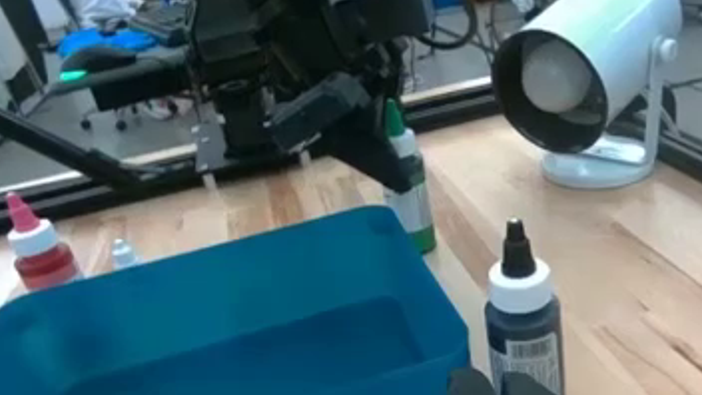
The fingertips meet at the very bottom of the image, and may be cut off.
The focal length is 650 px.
1. How much does the wrist need to advance for the fingertips to be even with the green bottle at (411, 202)?
For the fingertips to be even with the green bottle at (411, 202), the arm must advance 38.8 centimetres.
2. Measure how far the red bottle at (46, 268) is from the gripper's fingertips.
The red bottle at (46, 268) sits 41.5 centimetres from the gripper's fingertips.
3. From the tips of the fingers, how far forward along the approach axis is the blue bin at (202, 388)?
Ignoring sideways offset, the blue bin at (202, 388) is ahead of the fingertips along the gripper's axis by 26.5 centimetres.
4. Am I to the right of the blue bin at (202, 388), meaning I should slide left? Answer yes or no.
yes
5. Say whether the arm needs to shift left or right to align with the green bottle at (411, 202).
To grasp the green bottle at (411, 202), the jaws have to slide left.
